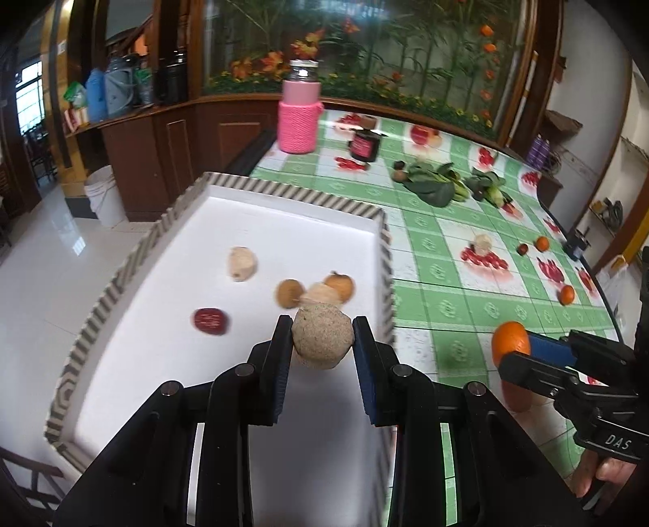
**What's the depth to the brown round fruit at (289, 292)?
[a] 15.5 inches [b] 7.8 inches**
b

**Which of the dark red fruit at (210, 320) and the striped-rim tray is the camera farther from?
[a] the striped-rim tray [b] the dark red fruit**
a

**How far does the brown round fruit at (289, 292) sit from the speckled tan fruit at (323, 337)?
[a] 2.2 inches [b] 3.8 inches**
b

